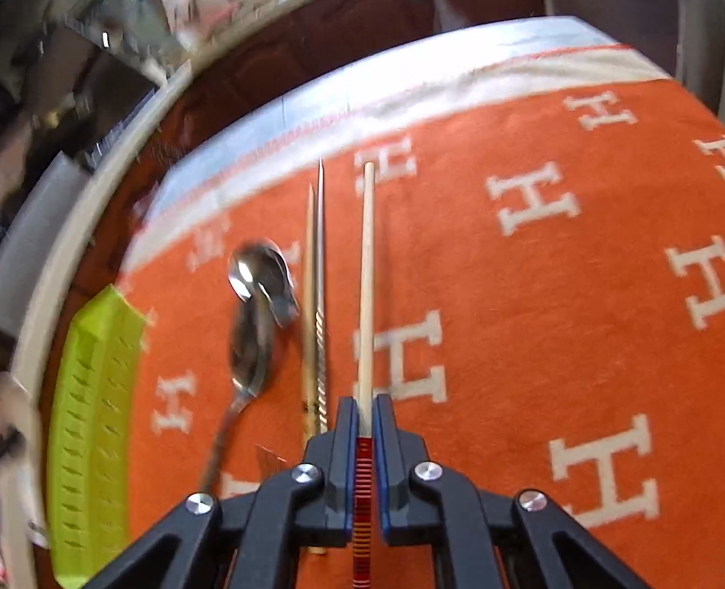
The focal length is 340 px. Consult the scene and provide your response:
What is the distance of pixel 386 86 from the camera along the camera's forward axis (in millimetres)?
306

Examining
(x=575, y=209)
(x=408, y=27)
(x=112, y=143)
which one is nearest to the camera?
(x=575, y=209)

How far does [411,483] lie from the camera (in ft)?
0.241

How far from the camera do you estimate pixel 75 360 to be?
275 millimetres

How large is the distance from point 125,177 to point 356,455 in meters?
0.697

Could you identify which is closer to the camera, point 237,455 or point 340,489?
point 340,489

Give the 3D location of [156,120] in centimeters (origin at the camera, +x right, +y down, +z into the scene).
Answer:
(-48.1, -41.8, 61.5)

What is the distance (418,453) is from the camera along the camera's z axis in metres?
0.086

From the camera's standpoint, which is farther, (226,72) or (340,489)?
(226,72)

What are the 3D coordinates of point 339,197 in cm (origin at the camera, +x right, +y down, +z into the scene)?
(-1.6, -7.0, 23.7)

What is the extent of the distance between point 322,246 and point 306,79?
0.966 meters

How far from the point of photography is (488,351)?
0.143 metres

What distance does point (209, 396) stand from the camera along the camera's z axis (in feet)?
0.662

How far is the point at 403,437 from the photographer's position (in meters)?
0.093

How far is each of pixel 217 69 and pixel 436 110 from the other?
0.956 m

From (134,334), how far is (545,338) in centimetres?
32.6

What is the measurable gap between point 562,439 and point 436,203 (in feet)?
0.480

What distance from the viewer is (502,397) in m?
0.130

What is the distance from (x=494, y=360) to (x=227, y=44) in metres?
1.105

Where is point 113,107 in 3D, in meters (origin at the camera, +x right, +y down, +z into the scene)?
(-0.786, -0.612, 0.737)

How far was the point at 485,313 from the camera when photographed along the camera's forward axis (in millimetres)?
152

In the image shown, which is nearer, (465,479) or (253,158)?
(465,479)

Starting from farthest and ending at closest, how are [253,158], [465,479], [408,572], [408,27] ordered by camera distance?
[408,27] > [253,158] > [408,572] > [465,479]
